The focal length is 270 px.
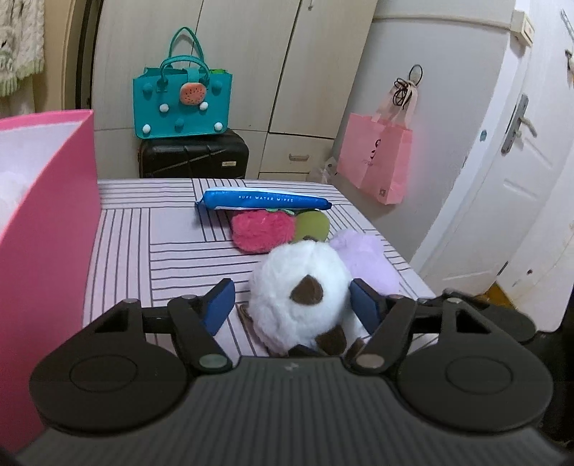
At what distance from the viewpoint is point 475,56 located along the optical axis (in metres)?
0.533

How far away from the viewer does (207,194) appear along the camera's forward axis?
0.224 m

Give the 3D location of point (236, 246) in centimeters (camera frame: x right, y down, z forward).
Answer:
(-5.1, 2.4, 25.8)

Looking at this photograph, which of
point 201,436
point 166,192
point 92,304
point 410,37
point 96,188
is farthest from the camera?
point 410,37

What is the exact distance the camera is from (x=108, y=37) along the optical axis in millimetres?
559

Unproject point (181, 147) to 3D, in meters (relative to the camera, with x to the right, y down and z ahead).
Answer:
(-0.322, -0.221, 0.733)

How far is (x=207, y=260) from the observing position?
0.232 m

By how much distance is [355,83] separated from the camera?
1091 mm

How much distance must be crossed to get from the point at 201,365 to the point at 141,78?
0.777m

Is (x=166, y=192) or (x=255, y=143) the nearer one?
(x=166, y=192)

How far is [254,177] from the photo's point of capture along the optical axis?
1176 mm

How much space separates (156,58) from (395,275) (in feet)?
3.048

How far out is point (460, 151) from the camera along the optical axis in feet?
2.122

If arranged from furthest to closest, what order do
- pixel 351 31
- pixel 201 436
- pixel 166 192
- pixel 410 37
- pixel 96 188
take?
pixel 351 31, pixel 410 37, pixel 166 192, pixel 96 188, pixel 201 436

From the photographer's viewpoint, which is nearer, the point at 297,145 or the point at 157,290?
the point at 157,290

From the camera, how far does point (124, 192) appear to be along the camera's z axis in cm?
27.6

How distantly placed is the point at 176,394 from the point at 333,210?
33.9 centimetres

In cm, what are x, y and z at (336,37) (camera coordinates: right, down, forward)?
(19.2, -75.5, 89.7)

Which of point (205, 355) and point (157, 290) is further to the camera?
point (157, 290)

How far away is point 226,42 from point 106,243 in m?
0.853

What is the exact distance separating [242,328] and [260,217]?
0.103 m

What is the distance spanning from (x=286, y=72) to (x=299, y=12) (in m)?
0.258

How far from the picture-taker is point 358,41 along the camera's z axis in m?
0.939
